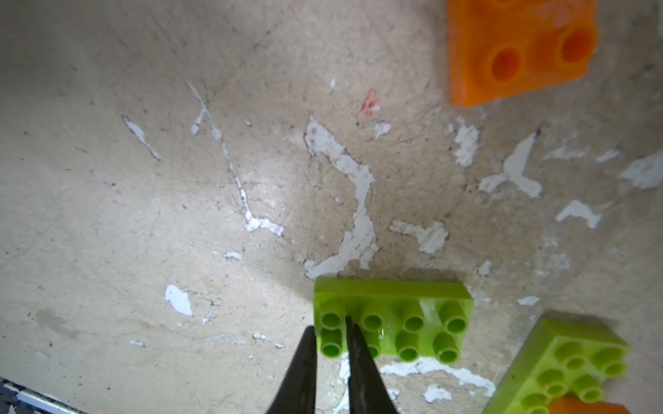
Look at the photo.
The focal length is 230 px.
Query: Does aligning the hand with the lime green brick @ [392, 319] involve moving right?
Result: yes
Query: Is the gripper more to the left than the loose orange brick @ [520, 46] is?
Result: yes
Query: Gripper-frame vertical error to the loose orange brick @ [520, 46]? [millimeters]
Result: 95 mm up
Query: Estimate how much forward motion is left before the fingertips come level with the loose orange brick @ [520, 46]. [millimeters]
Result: 7 mm
